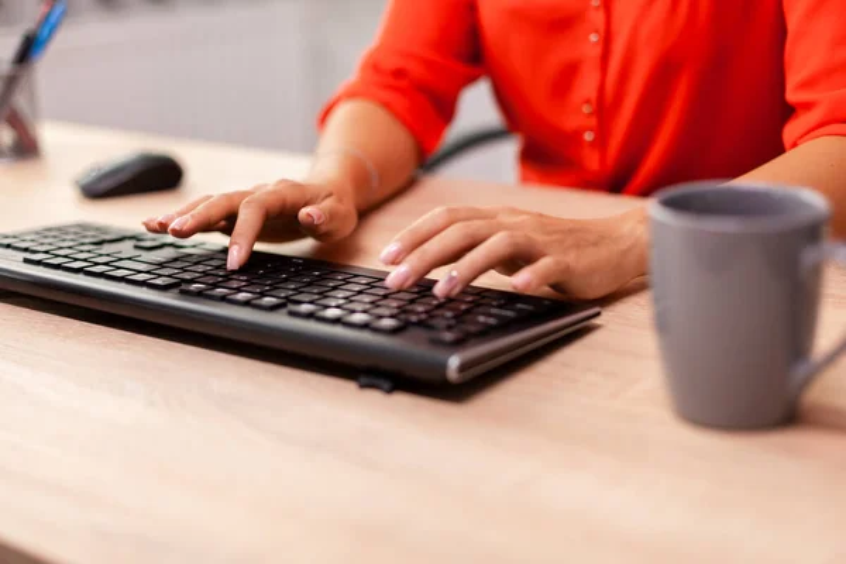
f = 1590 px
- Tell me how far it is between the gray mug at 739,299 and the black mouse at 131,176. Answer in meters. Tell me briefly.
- 0.643 m
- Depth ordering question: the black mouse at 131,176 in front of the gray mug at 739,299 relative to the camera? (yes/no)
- No
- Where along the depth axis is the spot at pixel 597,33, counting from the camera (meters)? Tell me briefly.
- Its depth is about 1.203 m.
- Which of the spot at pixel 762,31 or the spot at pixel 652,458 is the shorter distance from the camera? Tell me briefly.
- The spot at pixel 652,458 is nearer.
